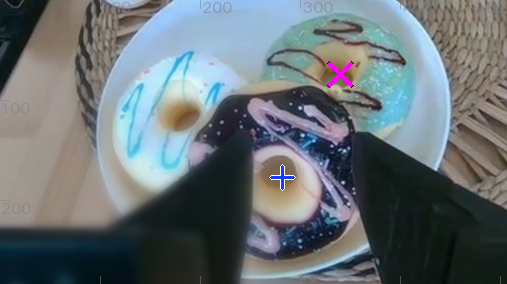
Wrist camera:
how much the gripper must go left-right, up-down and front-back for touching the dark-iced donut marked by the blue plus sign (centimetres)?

0.4 cm to the left, 3.7 cm down and 4.9 cm forward

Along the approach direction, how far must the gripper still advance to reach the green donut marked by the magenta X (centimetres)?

11.3 cm

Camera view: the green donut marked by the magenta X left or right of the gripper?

Right

